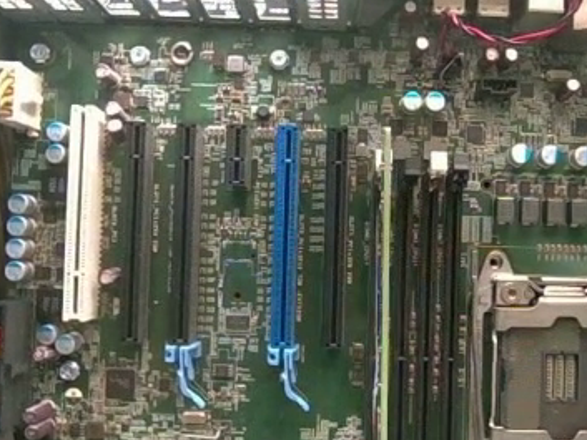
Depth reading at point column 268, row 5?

26.0 centimetres

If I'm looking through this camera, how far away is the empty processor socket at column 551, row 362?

26.4 centimetres

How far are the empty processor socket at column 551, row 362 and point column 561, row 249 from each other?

4.8 centimetres

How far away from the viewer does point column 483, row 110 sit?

27.5 centimetres

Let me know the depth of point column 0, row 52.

28.8 centimetres

